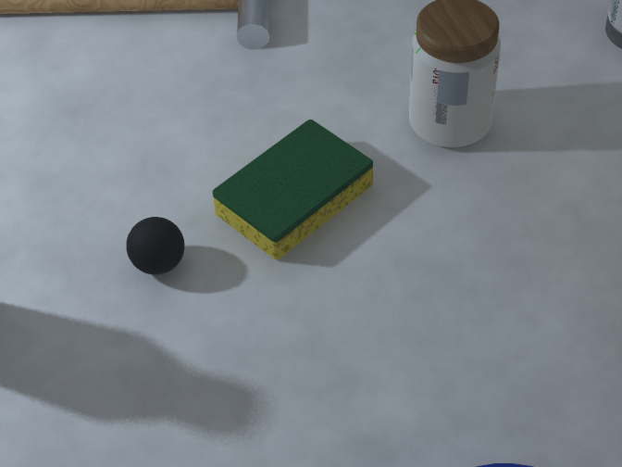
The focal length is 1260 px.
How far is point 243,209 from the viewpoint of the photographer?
2.869 feet

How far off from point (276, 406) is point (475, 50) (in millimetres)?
281

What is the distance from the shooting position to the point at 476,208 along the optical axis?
0.904m

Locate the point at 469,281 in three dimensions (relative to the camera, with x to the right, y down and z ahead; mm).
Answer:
(109, 33, 861)

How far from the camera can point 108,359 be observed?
2.716ft

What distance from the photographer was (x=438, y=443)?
0.779 m

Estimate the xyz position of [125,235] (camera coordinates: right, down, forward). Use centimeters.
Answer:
(-13.2, 0.2, 89.6)

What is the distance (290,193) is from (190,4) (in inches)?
9.44

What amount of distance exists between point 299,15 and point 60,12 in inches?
7.86

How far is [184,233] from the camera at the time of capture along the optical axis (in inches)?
35.27

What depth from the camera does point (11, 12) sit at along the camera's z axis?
104.9 cm

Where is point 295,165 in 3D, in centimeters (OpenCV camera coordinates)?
(-1.1, -4.9, 90.0)

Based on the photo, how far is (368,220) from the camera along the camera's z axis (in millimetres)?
899

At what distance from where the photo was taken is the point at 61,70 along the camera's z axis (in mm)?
1011

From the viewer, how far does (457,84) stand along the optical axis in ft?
2.911
